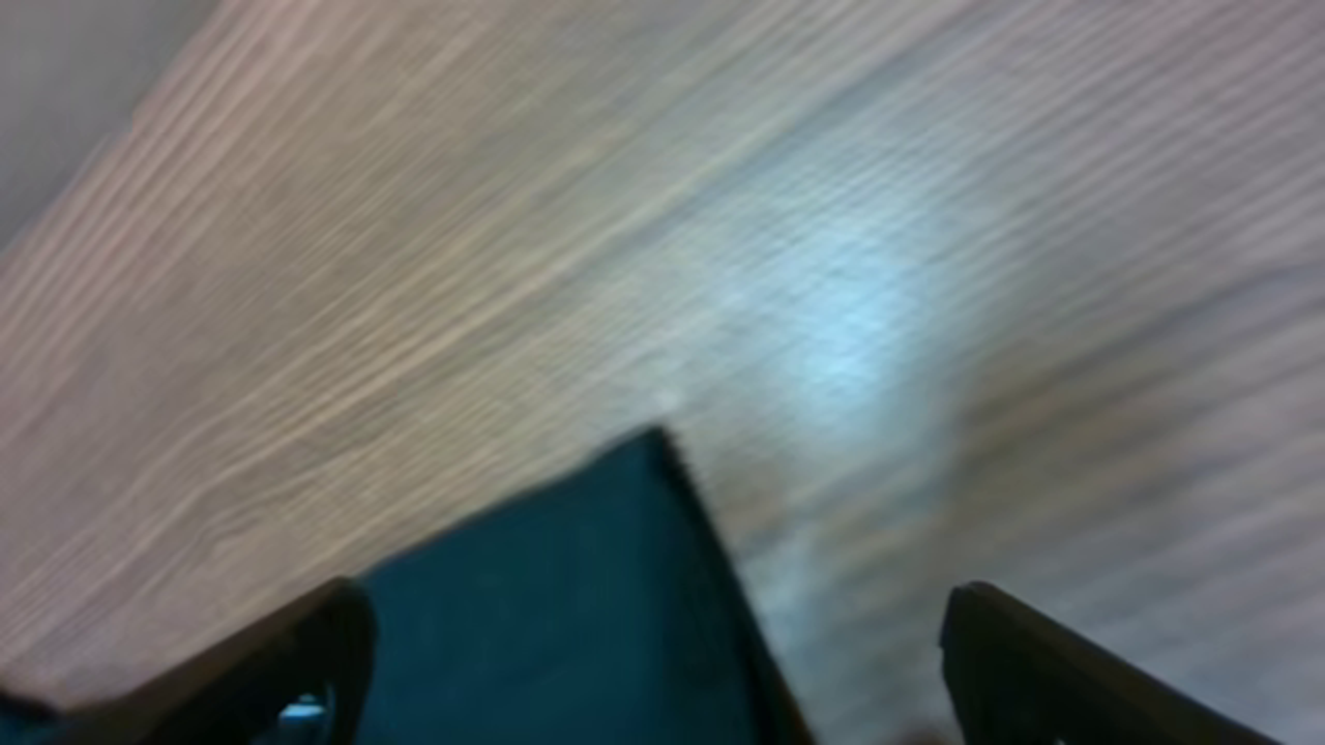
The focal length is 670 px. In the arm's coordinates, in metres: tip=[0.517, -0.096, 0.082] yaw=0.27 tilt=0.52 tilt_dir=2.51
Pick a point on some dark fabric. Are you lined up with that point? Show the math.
Dark fabric: at (572, 634)
Where the gripper would land: (770, 494)
Gap right in the picture ~ -0.059 m
Gap up in the picture ~ -0.047 m
Picture right, in the arm's axes = (cos(yaw), sin(yaw)) = (cos(0.27), sin(0.27)) = (0.964, 0.267)
Picture up, in the arm's axes = (-sin(yaw), cos(yaw)) = (-0.267, 0.964)
Move = gap right * picture right + gap up * picture up = -0.059 * (0.964, 0.267) + (-0.047) * (-0.267, 0.964) = (-0.044, -0.061) m
Goal = tip + move = (0.517, -0.096) + (-0.044, -0.061) = (0.473, -0.157) m
Distance to move = sqrt((-0.044)**2 + (-0.061)**2) = 0.075 m
Lined up (within 0.02 m)? 0.075 >= 0.02, so no
